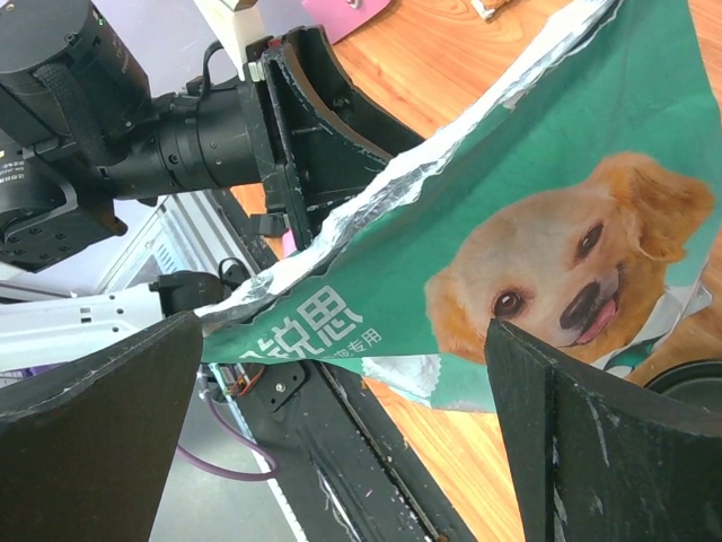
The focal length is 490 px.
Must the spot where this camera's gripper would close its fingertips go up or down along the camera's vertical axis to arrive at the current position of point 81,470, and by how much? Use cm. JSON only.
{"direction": "down", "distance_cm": 1.9}

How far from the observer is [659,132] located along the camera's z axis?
0.482ft

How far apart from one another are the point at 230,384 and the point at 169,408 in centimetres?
51.2

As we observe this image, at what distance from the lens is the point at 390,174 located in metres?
0.120

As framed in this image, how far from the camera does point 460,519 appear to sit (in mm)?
440

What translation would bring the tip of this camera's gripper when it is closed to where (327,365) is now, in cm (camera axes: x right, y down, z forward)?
(-3.2, 9.0, 40.6)

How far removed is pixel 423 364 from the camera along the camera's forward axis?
9.45 inches

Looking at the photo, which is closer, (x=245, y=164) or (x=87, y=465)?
(x=87, y=465)

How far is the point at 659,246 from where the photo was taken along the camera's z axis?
0.181m

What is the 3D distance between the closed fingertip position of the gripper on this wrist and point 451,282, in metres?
0.046

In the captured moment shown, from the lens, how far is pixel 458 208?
15.1cm

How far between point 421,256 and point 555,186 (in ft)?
0.155

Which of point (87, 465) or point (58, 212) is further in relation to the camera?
point (58, 212)

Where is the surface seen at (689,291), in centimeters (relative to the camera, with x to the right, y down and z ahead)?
(14.3, 0.9, 20.9)

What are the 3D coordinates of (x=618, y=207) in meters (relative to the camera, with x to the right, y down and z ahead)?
(0.089, -0.022, 0.166)

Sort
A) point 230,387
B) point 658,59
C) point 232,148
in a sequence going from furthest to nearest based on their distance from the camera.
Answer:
point 230,387
point 232,148
point 658,59

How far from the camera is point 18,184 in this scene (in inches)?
10.50

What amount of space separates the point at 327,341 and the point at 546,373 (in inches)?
3.96

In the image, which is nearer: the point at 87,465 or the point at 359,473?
the point at 87,465

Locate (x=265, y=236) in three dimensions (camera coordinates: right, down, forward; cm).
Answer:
(-12.1, -4.4, 61.7)

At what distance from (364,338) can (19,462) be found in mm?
126

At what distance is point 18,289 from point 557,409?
82.6 cm

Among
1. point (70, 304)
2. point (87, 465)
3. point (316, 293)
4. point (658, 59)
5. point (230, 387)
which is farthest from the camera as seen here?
point (230, 387)

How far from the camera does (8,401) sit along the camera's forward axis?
0.266 feet

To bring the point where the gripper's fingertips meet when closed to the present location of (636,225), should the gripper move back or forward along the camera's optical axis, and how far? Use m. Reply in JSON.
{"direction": "forward", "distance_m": 0.024}

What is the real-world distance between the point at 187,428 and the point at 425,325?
0.547 m

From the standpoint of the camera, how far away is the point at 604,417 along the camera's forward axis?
3.02 inches
